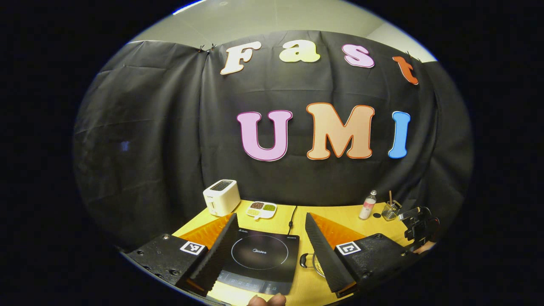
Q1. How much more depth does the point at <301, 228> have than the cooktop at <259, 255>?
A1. 18.1cm, approximately.

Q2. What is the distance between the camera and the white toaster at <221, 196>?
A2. That's 50.6cm.

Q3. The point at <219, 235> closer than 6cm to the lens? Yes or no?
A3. No.

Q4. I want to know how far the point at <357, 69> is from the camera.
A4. 44.5cm or so.

